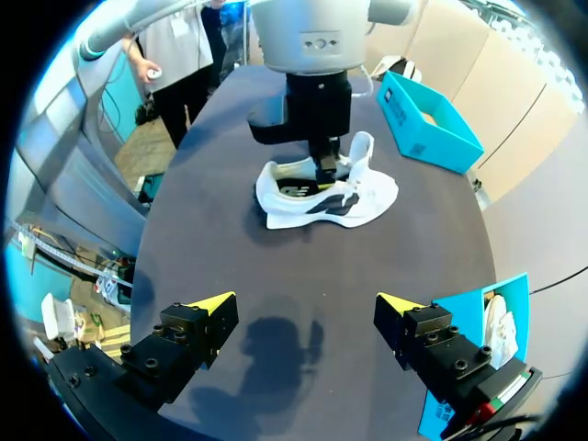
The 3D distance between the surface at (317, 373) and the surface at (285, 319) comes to 117mm.
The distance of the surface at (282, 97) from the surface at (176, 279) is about 352mm.
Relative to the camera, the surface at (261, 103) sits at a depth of 201mm.
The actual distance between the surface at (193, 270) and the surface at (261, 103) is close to 302mm.
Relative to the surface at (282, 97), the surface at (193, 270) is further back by 111mm.
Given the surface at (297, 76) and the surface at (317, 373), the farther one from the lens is the surface at (317, 373).
